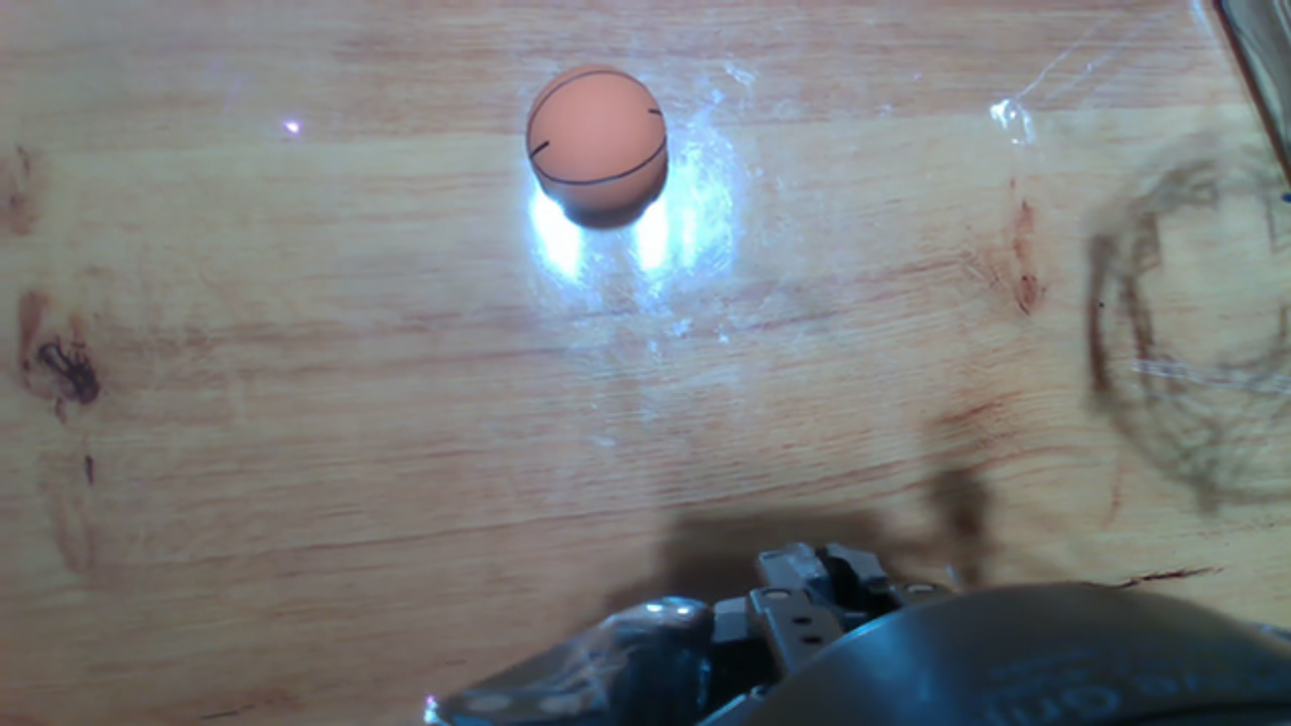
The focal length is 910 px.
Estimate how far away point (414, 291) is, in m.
0.42
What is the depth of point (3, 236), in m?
0.42
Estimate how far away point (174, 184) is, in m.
0.42
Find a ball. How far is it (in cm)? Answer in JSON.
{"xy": [598, 132], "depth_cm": 36.7}
